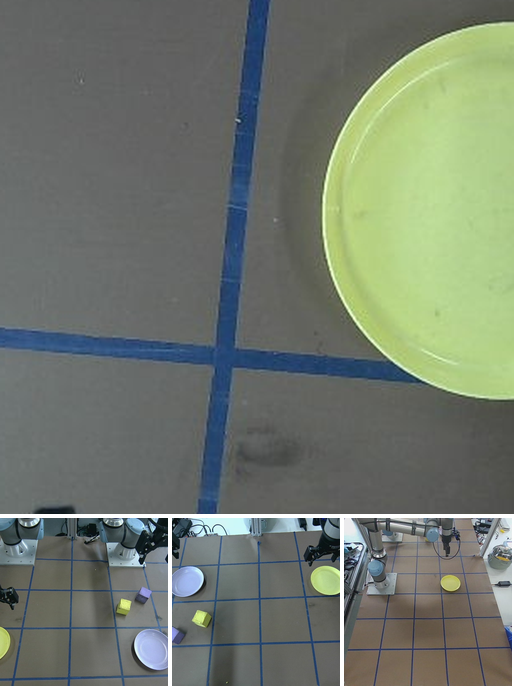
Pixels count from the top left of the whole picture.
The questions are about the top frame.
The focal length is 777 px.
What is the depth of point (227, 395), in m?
0.396
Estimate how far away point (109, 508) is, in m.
0.397
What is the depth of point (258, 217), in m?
0.390
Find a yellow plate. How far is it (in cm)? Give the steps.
Location: (506, 209)
Endpoints: (506, 22), (506, 399)
Span in the image = 399 - 22 = 377 px
Real span ~ 18.5 cm
Distance = focal length * real span / span in the image = 777 * 18.5 / 377 = 38.1 cm
